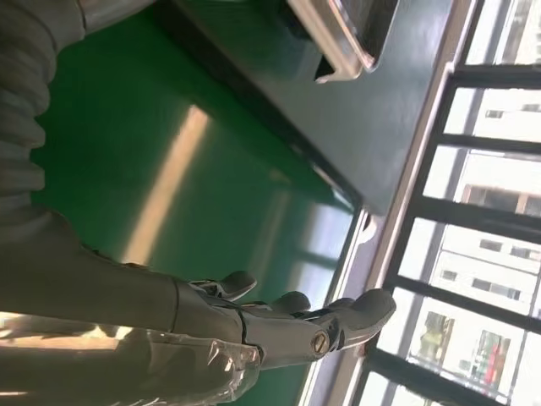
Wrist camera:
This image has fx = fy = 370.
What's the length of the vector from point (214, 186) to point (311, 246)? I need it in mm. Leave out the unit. 267
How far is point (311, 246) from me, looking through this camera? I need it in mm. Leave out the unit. 665
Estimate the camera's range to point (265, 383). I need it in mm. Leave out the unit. 617
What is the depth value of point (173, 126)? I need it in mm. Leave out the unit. 406
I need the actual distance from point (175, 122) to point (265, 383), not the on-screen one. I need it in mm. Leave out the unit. 459
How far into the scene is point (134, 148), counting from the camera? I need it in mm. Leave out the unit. 376
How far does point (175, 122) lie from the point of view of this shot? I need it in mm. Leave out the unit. 406
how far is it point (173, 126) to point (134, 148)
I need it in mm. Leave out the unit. 52
